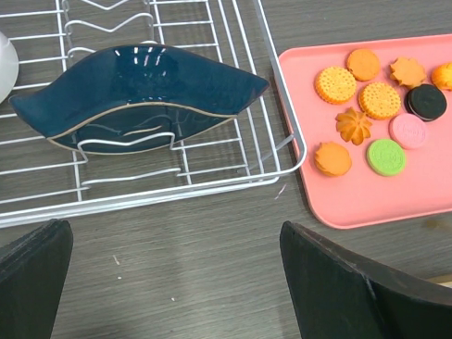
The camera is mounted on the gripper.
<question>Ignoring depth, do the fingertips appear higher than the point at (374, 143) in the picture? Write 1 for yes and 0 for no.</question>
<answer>0</answer>
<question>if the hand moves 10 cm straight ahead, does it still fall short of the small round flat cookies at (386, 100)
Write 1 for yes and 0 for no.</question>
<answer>1</answer>
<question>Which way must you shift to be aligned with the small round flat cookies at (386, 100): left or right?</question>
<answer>right</answer>
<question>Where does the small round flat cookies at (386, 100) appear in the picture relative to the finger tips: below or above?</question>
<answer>above</answer>
